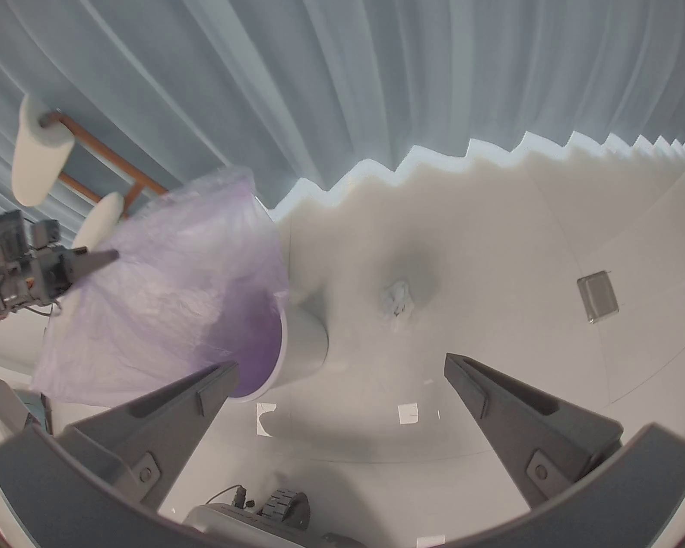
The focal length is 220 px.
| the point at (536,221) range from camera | 48 centimetres. |
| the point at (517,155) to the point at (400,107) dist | 43 centimetres. |
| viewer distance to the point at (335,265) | 62 centimetres. |
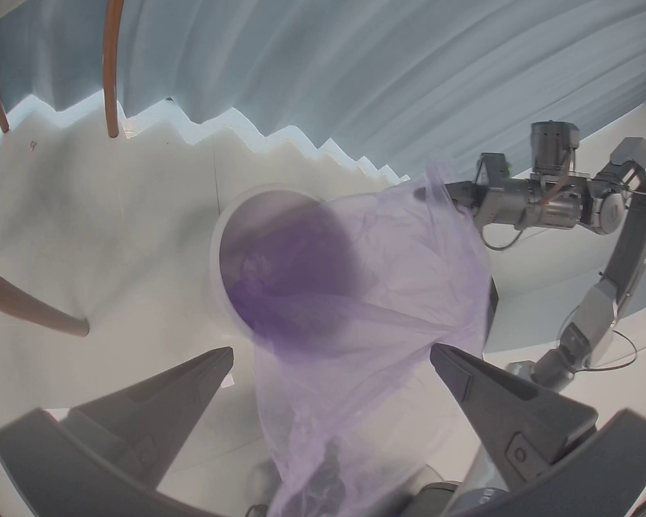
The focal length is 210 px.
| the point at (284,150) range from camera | 67 centimetres. |
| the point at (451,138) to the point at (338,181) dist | 61 centimetres. |
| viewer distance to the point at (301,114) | 63 centimetres. |
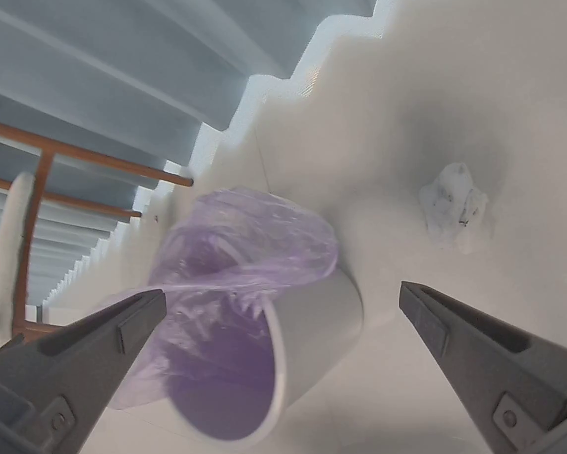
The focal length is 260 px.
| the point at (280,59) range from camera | 46 centimetres. |
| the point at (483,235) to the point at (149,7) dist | 66 centimetres. |
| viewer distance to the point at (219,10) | 33 centimetres. |
